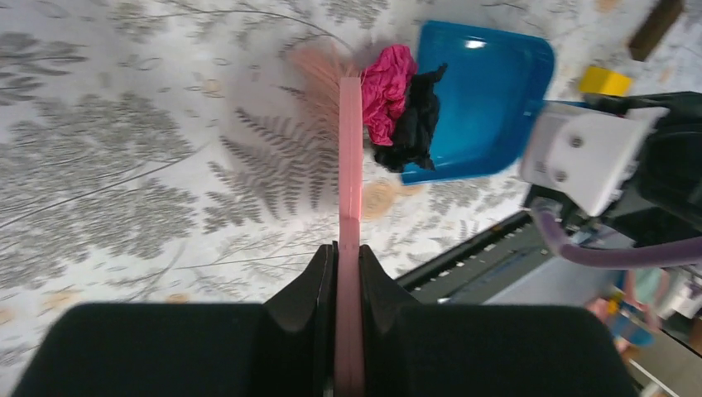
<question>Checking: how far is the spot at (370, 55) from my camera right now?</question>
<answer>about 23.5 cm</answer>
<question>Not the pixel distance, the real one: how far is the spot at (457, 118) from the spot at (547, 21)?</question>
<answer>about 11.4 cm</answer>
<question>Is the spot at (676, 255) or is the spot at (453, 311) the farther one from the camera?</question>
<answer>the spot at (676, 255)</answer>
<question>Which sits in front relative to the camera, the spot at (547, 21) or the spot at (574, 83)?</question>
<answer>the spot at (547, 21)</answer>
<question>Depth-wise, which is further back, the spot at (555, 357) or the spot at (457, 118)?</question>
<answer>the spot at (457, 118)</answer>
<question>Taking depth into account, what's the distance between the spot at (370, 55) and the spot at (555, 357)?</question>
<answer>about 23.2 cm</answer>
<question>Distance, the spot at (574, 83) to the spot at (676, 255)?</question>
<answer>about 32.3 cm</answer>
